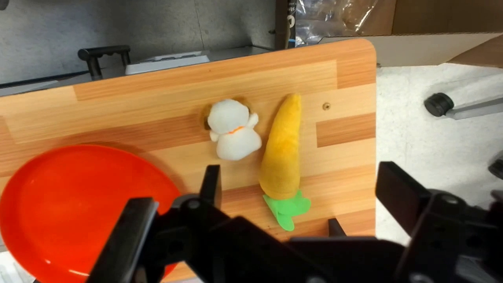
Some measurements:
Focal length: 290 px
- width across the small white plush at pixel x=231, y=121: 4.5 cm
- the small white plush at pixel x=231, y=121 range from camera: 26.0 cm
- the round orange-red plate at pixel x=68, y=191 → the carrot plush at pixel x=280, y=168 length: 22.5 cm
